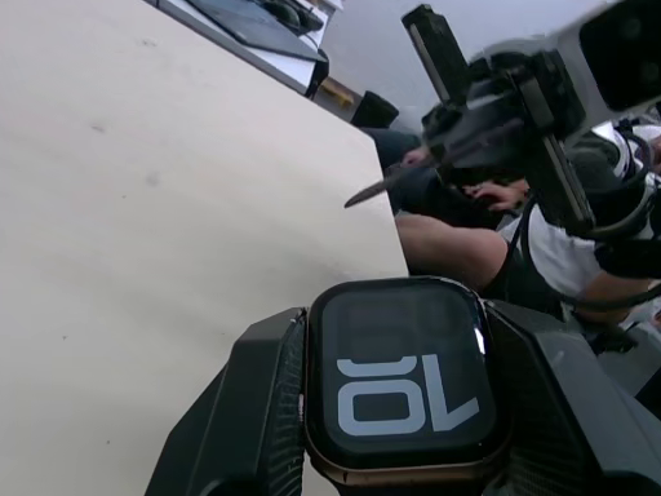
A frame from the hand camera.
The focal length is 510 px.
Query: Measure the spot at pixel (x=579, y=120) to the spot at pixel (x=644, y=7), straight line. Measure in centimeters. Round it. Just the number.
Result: 5
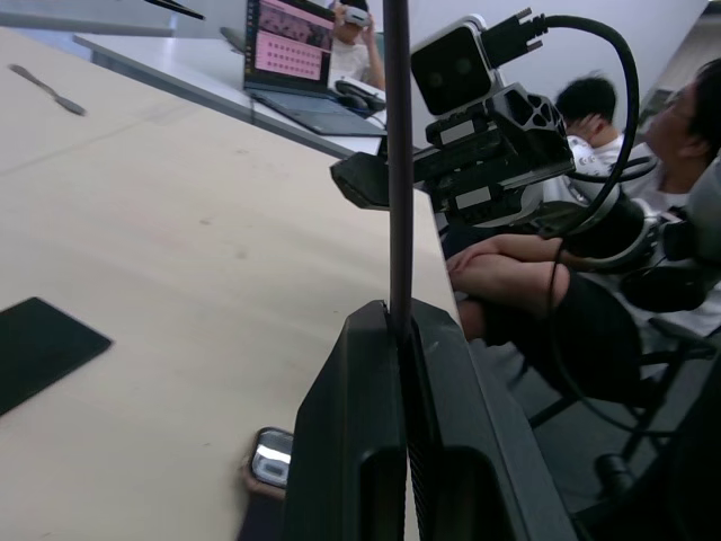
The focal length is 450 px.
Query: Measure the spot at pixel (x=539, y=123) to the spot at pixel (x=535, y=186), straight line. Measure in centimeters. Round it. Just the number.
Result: 3
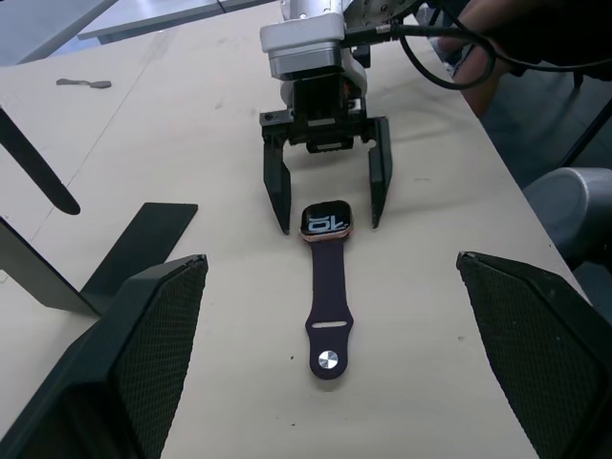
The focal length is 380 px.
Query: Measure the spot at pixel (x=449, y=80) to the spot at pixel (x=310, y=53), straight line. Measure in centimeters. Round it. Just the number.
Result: 23
